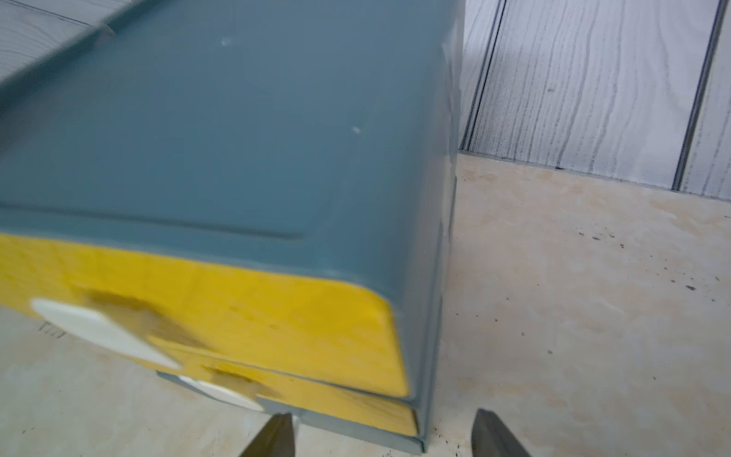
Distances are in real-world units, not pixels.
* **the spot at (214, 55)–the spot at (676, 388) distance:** 13.6 inches
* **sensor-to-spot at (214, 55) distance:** 5.3 inches
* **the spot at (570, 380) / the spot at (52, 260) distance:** 11.7 inches
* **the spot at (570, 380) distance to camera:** 8.9 inches
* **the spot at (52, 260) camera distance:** 3.6 inches
